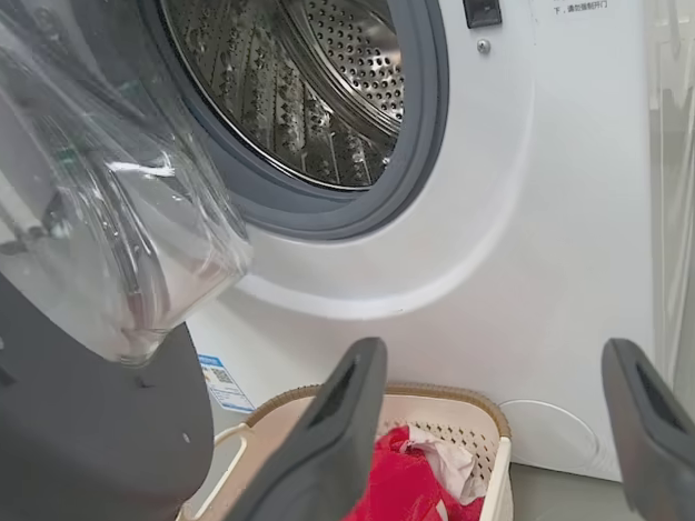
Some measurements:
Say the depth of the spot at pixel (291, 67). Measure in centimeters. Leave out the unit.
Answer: 73.4
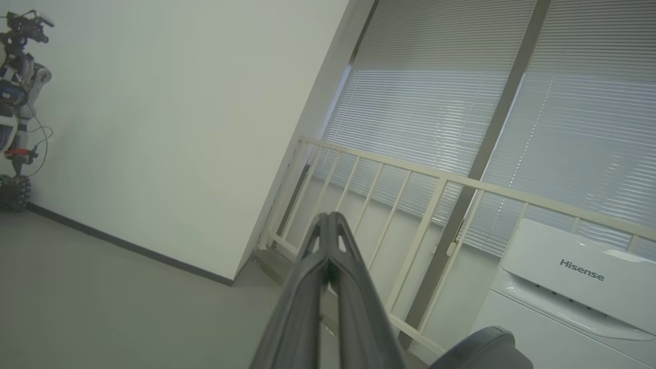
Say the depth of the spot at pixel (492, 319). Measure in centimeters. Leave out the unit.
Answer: 42.7
